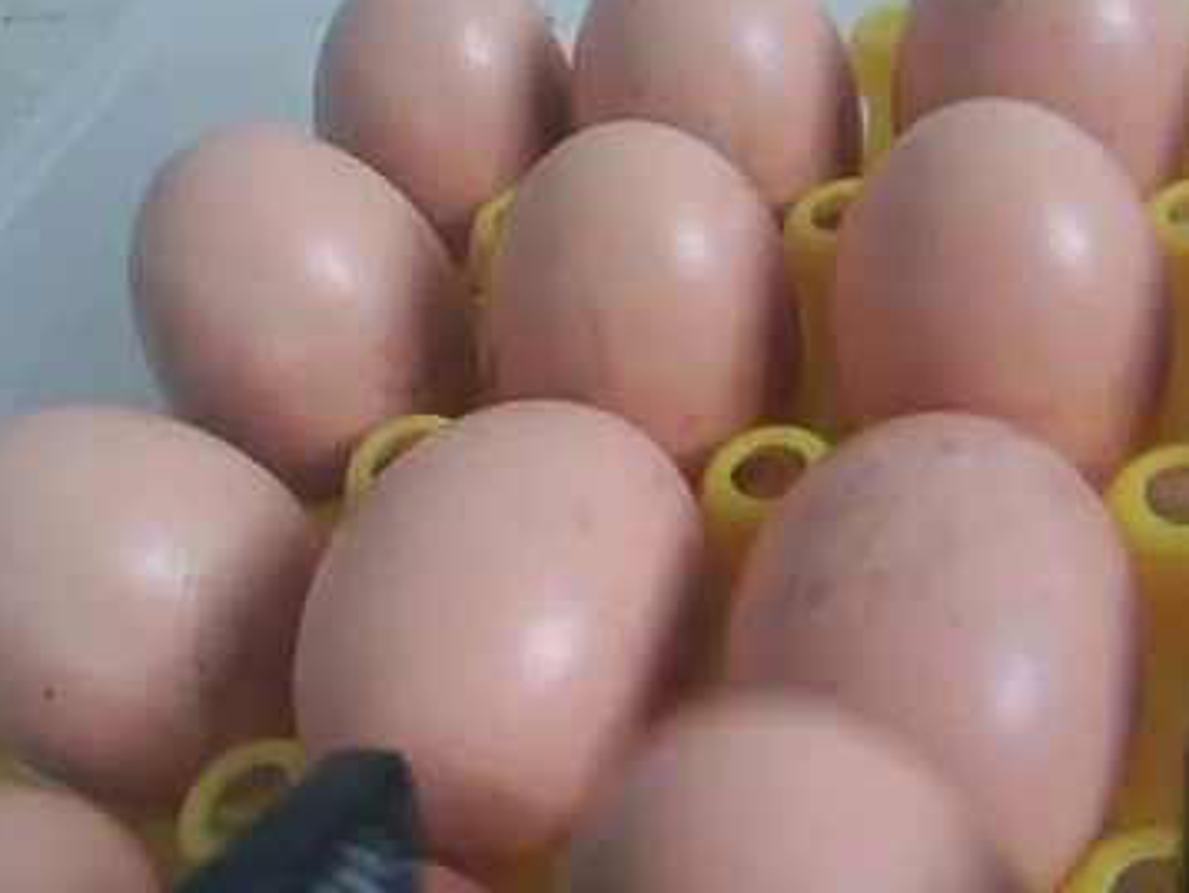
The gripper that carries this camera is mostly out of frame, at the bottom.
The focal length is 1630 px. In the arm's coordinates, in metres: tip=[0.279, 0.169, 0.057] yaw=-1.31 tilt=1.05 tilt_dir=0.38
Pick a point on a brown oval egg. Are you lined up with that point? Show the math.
Brown oval egg: pixel (114, 566)
Going straight down, the gripper lands at: (798, 864)
Error right in the image ≈ -0.079 m
Error up in the image ≈ 0.050 m
Image right, in the arm's axes = (cos(yaw), sin(yaw)) = (cos(-1.31), sin(-1.31)) = (0.258, -0.966)
Image up, in the arm's axes = (-sin(yaw), cos(yaw)) = (0.966, 0.258)
Move = error right · image right + error up · image up = -0.079 · (0.258, -0.966) + 0.050 · (0.966, 0.258) = (0.028, 0.089) m
Goal = tip + move = (0.279, 0.169) + (0.028, 0.089) = (0.307, 0.258) m
Length of the move = √(0.028² + 0.089²) = 0.093 m
Lined up (within 0.02 m)? 0.093 ≥ 0.02, so no
